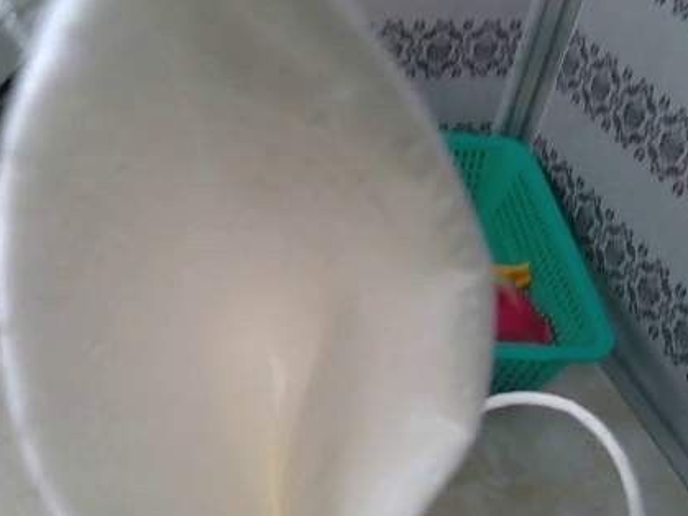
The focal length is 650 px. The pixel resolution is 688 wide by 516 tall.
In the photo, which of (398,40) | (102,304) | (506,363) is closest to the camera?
(102,304)

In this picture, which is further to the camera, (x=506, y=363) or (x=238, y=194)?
(x=506, y=363)

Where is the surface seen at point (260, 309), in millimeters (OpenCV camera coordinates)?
(-9, 5, 68)

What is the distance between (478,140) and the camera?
31.66 inches

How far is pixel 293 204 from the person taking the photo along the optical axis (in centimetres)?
6.8

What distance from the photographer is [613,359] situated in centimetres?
70.6

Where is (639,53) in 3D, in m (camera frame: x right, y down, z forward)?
(0.291, -0.202, 0.670)

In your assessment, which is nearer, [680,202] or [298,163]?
[298,163]

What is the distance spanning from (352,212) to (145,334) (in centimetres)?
2.5

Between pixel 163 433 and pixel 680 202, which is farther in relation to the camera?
pixel 680 202

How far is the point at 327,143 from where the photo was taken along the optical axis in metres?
0.068

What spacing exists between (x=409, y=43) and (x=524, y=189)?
21.5cm

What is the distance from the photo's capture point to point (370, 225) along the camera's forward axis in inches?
2.71

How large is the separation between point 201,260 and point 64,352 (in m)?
0.016

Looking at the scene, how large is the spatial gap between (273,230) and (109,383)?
0.89 inches

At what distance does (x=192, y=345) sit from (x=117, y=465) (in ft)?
0.045

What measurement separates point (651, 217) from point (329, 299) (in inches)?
26.71

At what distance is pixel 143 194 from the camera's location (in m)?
0.062

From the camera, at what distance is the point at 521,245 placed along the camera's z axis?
2.478 ft

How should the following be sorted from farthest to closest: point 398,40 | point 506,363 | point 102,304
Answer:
point 398,40 → point 506,363 → point 102,304

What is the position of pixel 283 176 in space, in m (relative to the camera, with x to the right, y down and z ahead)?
(-0.006, -0.008, 0.068)

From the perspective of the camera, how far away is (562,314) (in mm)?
642

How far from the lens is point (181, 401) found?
6.4cm
